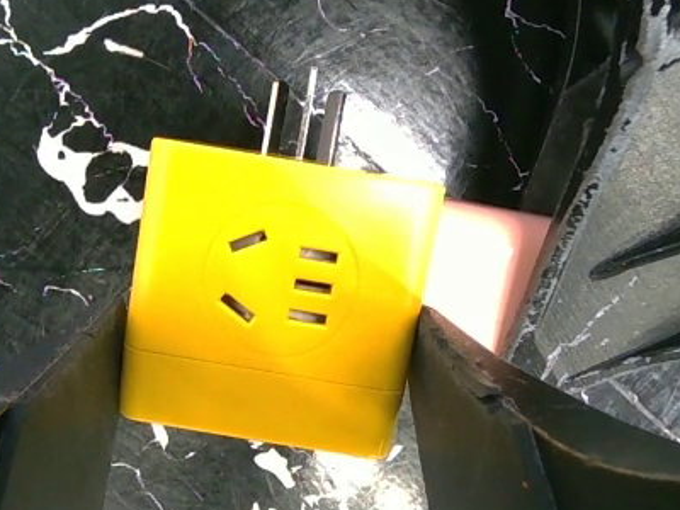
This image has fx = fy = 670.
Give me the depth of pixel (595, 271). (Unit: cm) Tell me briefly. Around 13.7 cm.
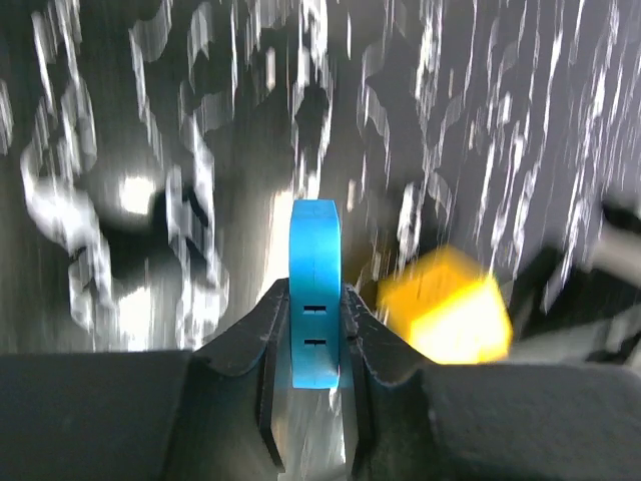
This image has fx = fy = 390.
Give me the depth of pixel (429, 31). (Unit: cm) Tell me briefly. Around 27.1 cm.
